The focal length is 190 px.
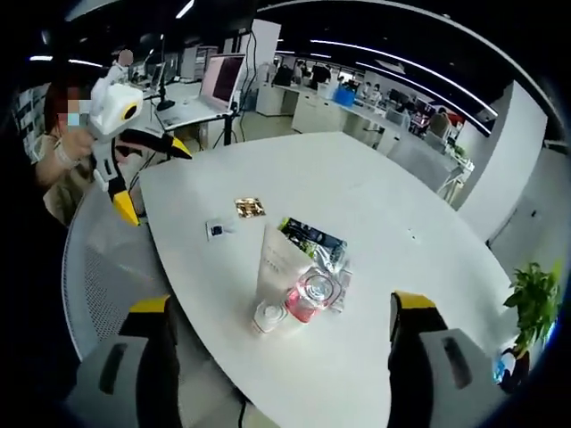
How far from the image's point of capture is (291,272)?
0.17 meters

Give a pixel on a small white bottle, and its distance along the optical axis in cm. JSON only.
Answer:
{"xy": [267, 316], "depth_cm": 17.1}

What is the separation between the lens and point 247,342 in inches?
9.26

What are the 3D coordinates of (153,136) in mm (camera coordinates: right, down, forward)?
(-208, -124, 230)

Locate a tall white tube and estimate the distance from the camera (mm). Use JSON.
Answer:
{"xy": [270, 265], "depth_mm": 190}

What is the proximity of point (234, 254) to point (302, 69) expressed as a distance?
5021 millimetres

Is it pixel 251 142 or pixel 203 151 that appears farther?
pixel 251 142

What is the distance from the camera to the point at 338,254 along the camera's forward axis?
0.39 meters

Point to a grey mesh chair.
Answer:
(103, 268)

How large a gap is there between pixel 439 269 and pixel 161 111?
1.17m

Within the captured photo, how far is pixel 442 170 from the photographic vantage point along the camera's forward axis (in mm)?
811

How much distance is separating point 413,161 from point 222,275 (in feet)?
3.96

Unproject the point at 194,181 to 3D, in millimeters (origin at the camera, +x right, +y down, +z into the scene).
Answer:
(-255, -92, 487)

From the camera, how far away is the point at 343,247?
40.6 cm

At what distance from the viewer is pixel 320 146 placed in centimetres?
83.2

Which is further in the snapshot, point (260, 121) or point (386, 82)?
point (386, 82)

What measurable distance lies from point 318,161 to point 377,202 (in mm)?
274

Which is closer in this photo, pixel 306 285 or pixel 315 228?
pixel 306 285

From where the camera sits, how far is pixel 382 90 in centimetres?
368.1

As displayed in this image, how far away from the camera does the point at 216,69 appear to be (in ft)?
1.95
